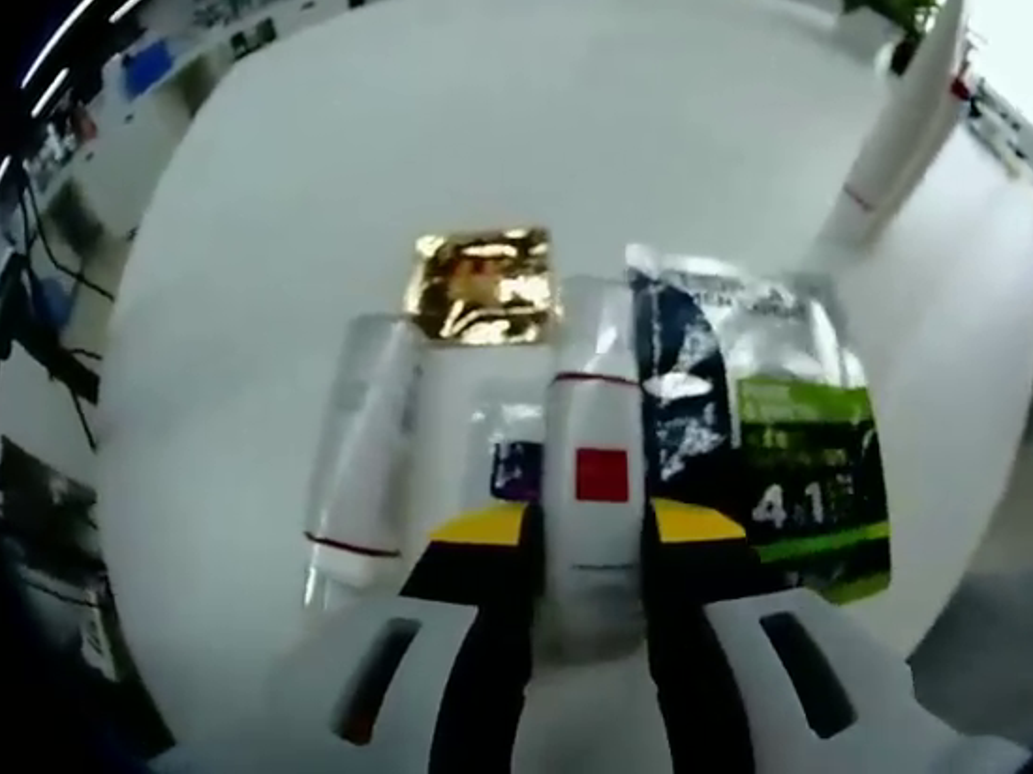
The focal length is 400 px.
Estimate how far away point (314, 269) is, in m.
0.174
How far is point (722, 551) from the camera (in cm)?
7.6
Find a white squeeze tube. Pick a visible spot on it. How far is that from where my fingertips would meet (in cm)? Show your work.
Where the fingertips would meet: at (564, 488), depth ≈ 12.4 cm
White squeeze tube: at (592, 613), depth ≈ 8.3 cm
Ahead = object depth - fingertip depth = 8.3 - 12.4 = -4.1 cm
Right of the fingertips ≈ 0.8 cm
Down from the fingertips ≈ 2.0 cm
Total distance = √(ahead² + right² + down²) = √((-4.1)² + 0.8² + 2.0²) = 4.6 cm
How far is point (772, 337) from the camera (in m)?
0.162
